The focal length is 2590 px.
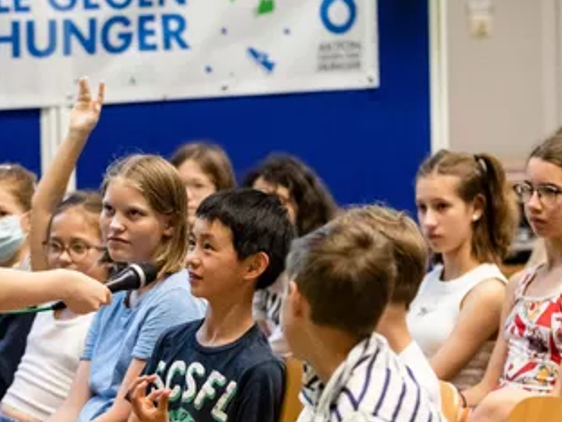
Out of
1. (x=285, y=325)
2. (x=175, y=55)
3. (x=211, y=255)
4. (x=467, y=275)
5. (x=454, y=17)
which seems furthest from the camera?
(x=454, y=17)

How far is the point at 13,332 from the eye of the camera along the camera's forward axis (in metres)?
7.21

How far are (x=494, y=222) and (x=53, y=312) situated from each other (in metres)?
1.18

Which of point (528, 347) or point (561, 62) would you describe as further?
point (561, 62)

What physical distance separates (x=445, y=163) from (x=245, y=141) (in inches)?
135

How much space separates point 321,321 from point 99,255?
8.95ft

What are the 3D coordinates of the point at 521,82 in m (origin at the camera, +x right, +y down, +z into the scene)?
(1.22, -0.65, 13.21)

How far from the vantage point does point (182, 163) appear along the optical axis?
7.52 m

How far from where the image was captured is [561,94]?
13.3 metres

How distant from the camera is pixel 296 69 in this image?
32.9 feet

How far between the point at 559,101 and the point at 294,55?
11.7ft

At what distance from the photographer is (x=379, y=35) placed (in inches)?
399

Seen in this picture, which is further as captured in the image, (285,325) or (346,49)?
(346,49)

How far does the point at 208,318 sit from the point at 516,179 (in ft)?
21.5

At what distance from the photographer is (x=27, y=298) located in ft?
15.4

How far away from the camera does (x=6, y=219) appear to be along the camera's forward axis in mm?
7595

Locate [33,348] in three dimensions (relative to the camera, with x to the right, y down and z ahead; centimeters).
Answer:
(-66, 37, 684)

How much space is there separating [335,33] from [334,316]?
6143mm

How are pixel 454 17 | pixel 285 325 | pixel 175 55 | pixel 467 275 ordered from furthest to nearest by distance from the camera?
pixel 454 17 > pixel 175 55 > pixel 467 275 > pixel 285 325

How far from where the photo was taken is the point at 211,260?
5.47 m

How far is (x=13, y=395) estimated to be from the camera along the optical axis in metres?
6.80

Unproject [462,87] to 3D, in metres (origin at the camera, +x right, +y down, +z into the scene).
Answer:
(0.91, -0.62, 13.11)

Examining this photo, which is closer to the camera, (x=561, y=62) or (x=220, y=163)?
(x=220, y=163)
